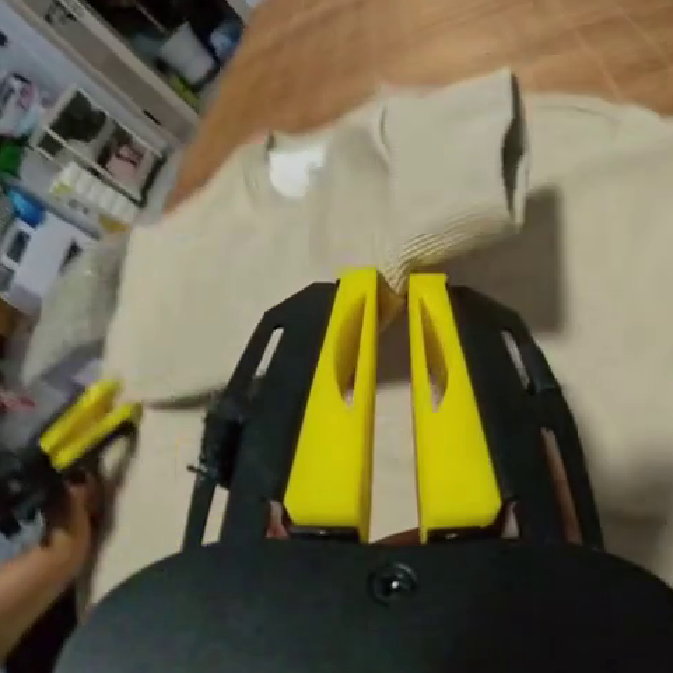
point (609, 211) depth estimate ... 19.6 cm
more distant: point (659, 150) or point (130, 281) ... point (130, 281)
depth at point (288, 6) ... 72.7 cm
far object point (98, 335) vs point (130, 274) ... point (98, 335)
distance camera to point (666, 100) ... 19.9 cm
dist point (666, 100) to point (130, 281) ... 66.3 cm
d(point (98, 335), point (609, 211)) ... 90.7 cm
